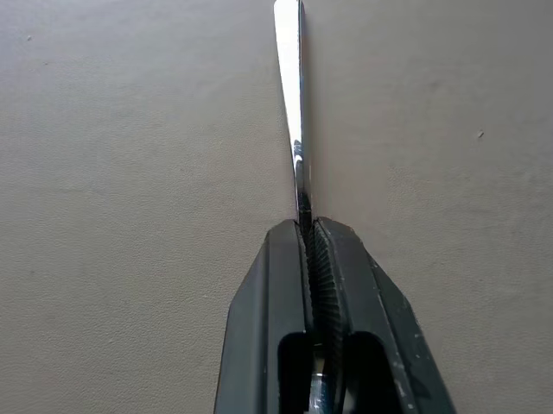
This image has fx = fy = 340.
Where along the depth axis is the spoon at (292, 103), counting from the camera? -> about 12.2 cm
The spot at pixel (435, 82) — depth? -> about 12.6 cm
The spot at pixel (387, 164) — depth? -> about 11.2 cm
Along the viewing direction, how far away is the spot at pixel (527, 129)? -> about 11.6 cm
Estimate the distance from the camera to the spot at pixel (455, 199). -> about 10.7 cm
